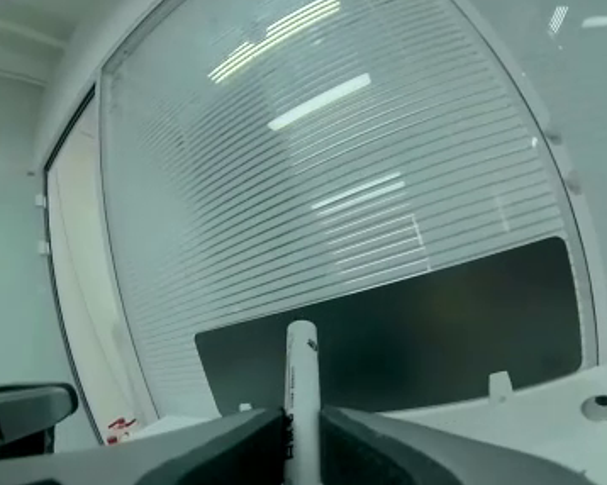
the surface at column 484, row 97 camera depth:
16 inches.
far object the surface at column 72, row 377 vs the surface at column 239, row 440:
The surface at column 72, row 377.
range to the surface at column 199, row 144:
27 inches.
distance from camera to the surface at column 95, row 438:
40 inches.
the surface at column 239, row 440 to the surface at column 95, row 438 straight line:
75 inches.
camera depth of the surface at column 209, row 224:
25 inches.
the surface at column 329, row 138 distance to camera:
21 inches.
